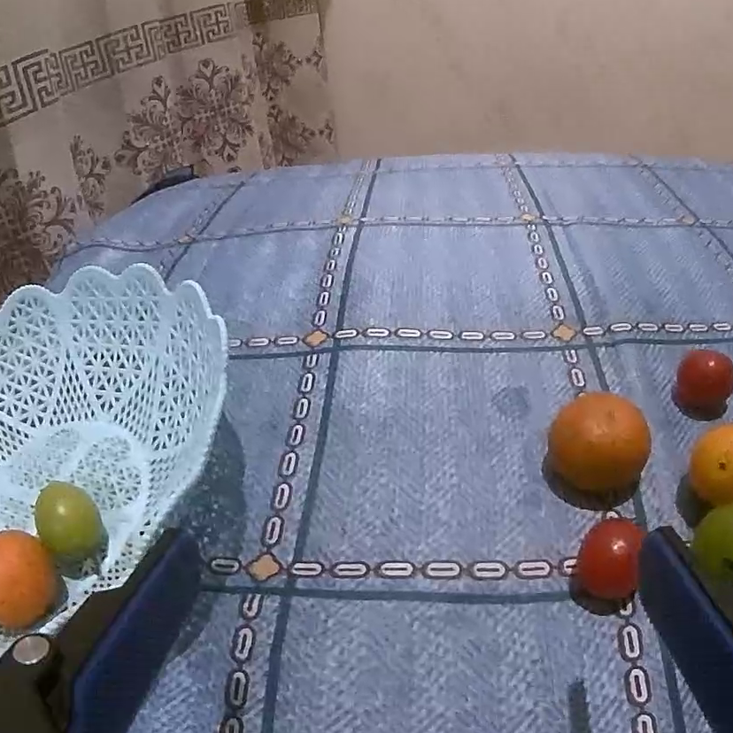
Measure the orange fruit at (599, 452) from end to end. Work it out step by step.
Actual size ~ 3.8 cm
Opposite edges: (599, 391), (599, 493)
Apparent size = 493 - 391 = 102 px
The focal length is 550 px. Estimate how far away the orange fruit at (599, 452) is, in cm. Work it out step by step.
Depth = focal length * actual size / apparent size = 550 * 3.8 / 102 = 20.5 cm
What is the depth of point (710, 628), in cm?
7.6
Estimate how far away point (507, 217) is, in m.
0.372
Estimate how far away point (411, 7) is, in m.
0.889
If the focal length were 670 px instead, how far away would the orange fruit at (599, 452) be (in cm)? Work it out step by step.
Depth = focal length * actual size / apparent size = 670 * 3.8 / 102 = 25.0 cm
